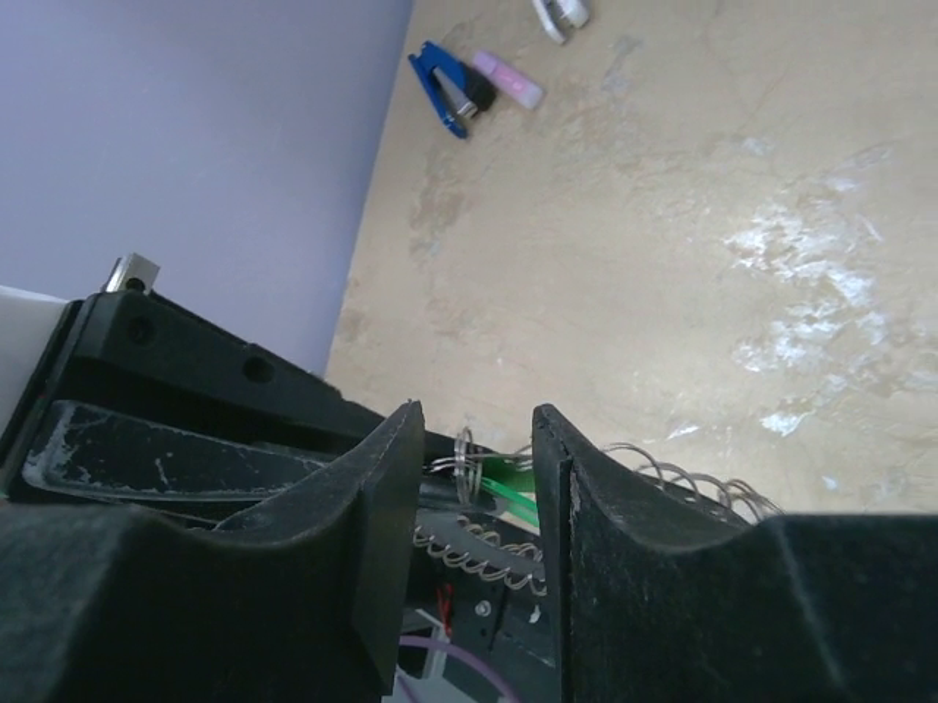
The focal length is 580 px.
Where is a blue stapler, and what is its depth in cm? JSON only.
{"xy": [458, 88], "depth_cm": 65.0}
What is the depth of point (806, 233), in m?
0.405
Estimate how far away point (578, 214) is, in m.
0.538
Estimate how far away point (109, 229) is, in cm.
57.9
